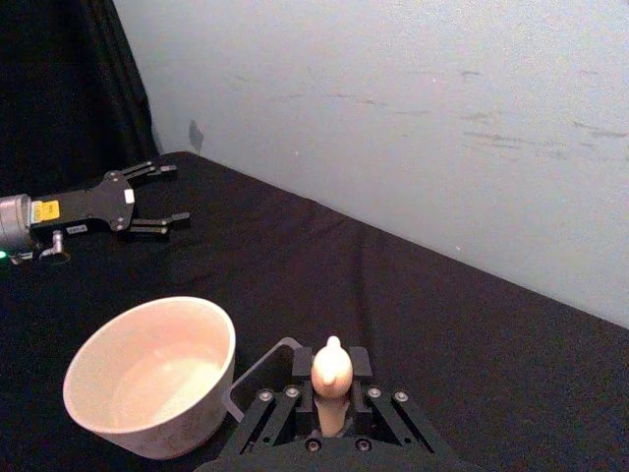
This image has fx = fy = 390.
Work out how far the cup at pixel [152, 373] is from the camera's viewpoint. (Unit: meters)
0.355
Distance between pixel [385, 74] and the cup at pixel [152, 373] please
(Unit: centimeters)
40.0
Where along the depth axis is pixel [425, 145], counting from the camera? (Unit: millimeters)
448
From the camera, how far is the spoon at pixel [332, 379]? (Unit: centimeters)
13.8
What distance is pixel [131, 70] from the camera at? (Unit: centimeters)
89.5
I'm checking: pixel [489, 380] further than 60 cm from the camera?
no
